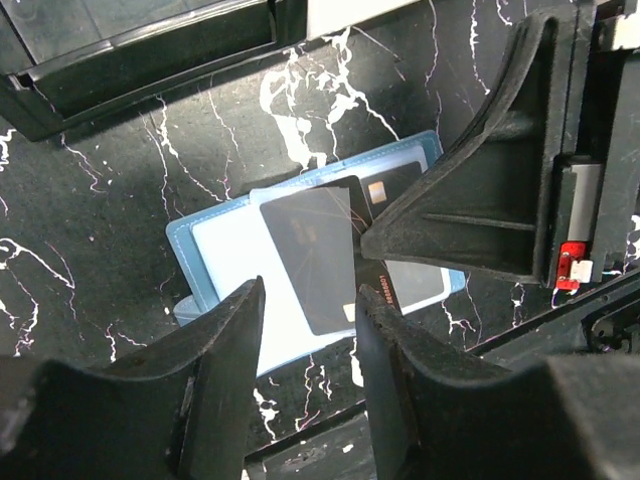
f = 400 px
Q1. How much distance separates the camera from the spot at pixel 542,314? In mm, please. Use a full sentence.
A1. The estimated depth of the spot at pixel 542,314 from the camera is 309 millimeters.

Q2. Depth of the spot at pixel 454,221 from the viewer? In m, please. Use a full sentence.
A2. The spot at pixel 454,221 is at a depth of 0.172 meters.

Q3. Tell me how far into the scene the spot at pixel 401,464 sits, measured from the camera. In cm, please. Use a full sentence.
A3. Measured from the camera, the spot at pixel 401,464 is 7.1 centimeters away.

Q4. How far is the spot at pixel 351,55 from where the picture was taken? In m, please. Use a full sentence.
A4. The z-distance from the camera to the spot at pixel 351,55 is 0.210 meters.

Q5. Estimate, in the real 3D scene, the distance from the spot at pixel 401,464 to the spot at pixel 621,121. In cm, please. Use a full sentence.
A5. The spot at pixel 621,121 lies at a distance from the spot at pixel 401,464 of about 12.5 centimeters.

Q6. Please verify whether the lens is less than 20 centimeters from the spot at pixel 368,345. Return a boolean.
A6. True

